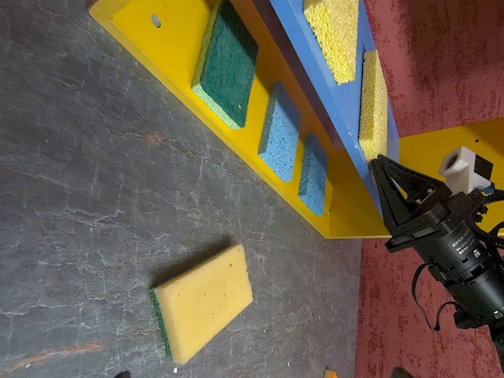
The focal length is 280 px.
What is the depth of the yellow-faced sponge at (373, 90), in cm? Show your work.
Actual span ≈ 12.1 cm
Opposite edges: (372, 159), (375, 51)
Apparent span = √((375 − 372)² + (159 − 51)²) = 108 px
Distance = focal length × actual span ÷ apparent span = 280 × 12.1 ÷ 108 = 31.4 cm
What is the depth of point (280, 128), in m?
0.407
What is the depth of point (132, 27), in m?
0.233
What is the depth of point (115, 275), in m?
0.225
